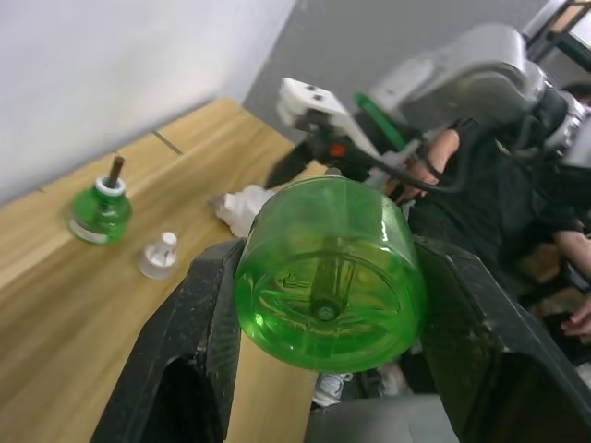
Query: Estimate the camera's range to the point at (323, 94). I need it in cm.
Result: 29.6
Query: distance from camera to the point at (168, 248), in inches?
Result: 11.2
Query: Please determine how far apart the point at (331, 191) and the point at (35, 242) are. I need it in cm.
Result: 28.0
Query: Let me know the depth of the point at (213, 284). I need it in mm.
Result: 73
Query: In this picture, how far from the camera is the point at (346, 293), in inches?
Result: 3.1
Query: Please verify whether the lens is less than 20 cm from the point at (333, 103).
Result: no
